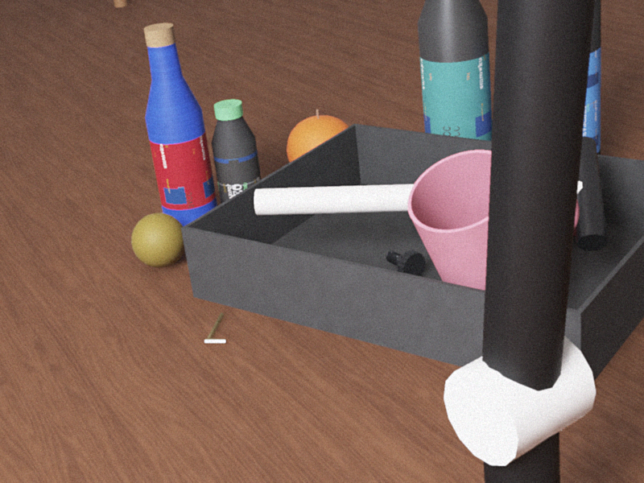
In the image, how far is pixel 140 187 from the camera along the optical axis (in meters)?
1.337

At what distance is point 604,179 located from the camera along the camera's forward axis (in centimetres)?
107.9

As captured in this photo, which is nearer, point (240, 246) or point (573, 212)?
point (573, 212)

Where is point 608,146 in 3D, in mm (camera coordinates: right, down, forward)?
(343, -113, 1291)

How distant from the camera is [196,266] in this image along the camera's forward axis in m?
1.034

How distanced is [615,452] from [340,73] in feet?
3.331

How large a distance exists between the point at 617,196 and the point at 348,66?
2.365 feet

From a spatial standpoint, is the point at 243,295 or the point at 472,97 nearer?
the point at 243,295

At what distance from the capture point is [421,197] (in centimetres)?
88.4

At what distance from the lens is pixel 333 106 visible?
153.9 centimetres

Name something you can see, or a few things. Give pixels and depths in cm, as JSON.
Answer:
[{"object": "hex key", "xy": [213, 332], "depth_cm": 98.3}]

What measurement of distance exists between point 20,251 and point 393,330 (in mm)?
489

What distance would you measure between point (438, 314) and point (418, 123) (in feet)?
1.953

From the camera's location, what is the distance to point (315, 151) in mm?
1177

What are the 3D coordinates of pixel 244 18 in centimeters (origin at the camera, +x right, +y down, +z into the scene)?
(-14.9, -42.8, 207.7)

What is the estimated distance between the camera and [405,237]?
3.669ft

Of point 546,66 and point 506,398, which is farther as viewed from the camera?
point 506,398

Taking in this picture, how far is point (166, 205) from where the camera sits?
3.810 ft
